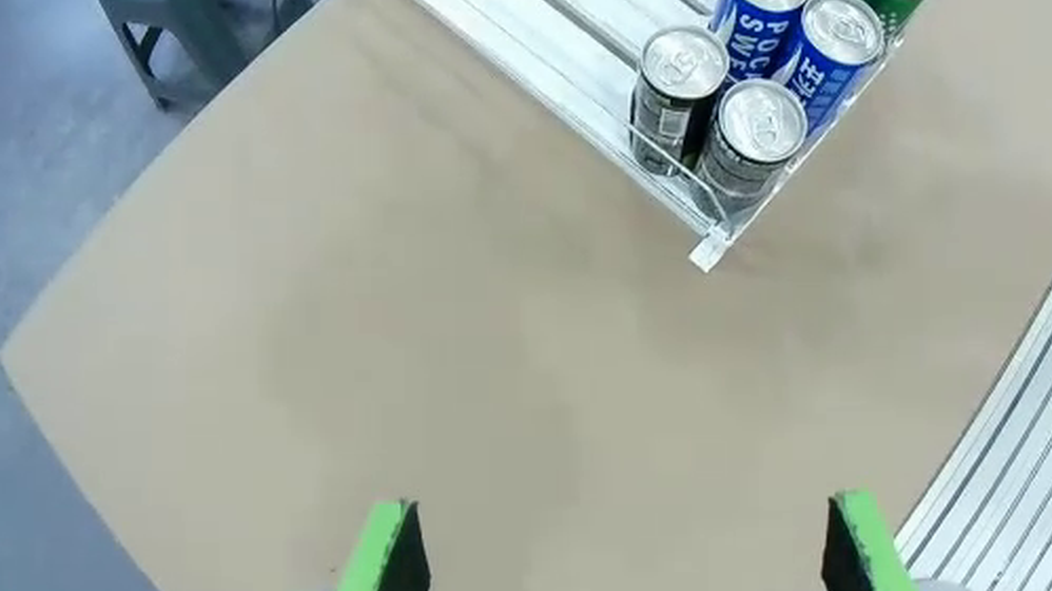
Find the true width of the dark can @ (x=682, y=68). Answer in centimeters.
4.6 centimeters
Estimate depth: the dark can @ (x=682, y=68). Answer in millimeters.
426 millimeters
